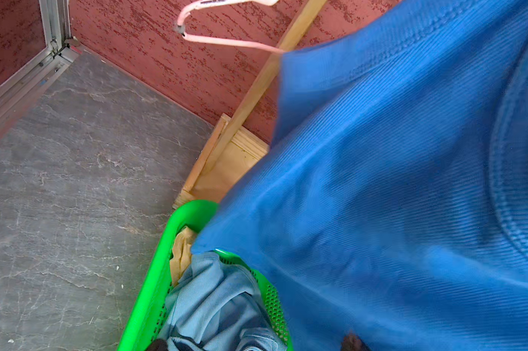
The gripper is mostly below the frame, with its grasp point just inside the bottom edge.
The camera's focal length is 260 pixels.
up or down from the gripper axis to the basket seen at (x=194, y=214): down
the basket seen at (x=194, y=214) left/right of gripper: left
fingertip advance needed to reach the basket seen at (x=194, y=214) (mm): 315
